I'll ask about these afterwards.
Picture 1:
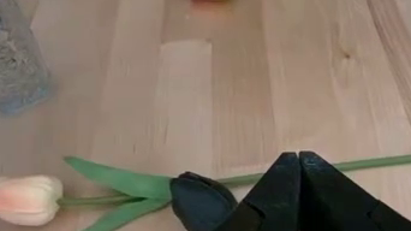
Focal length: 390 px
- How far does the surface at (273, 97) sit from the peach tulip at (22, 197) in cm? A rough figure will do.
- 19 cm.
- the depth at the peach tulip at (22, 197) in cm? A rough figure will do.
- 27 cm.
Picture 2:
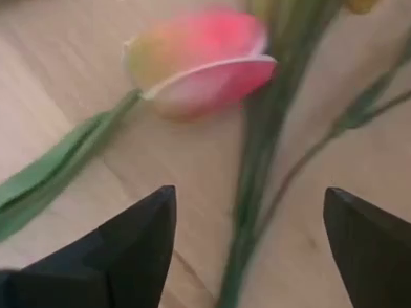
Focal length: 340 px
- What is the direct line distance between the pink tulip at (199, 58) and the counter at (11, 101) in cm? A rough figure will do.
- 8 cm.
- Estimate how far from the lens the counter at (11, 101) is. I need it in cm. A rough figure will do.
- 13 cm.
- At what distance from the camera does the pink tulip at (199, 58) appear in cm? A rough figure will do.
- 10 cm.
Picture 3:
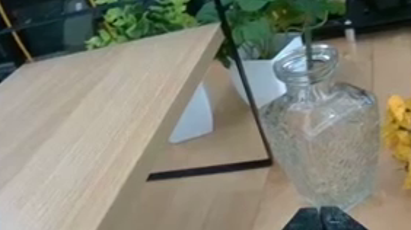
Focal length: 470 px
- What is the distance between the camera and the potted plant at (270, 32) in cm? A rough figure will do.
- 49 cm.
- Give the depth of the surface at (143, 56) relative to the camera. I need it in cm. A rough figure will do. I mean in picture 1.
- 36 cm.
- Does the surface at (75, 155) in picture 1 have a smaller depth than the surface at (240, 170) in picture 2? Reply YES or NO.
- NO.
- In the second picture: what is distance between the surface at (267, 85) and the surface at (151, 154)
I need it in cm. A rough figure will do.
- 5 cm.
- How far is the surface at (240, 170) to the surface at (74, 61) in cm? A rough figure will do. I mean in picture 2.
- 7 cm.
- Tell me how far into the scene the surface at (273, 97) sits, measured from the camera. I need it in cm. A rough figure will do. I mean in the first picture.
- 30 cm.
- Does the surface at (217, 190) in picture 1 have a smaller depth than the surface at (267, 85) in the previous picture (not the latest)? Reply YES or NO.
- NO.
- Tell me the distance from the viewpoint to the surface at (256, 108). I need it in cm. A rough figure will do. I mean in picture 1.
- 30 cm.
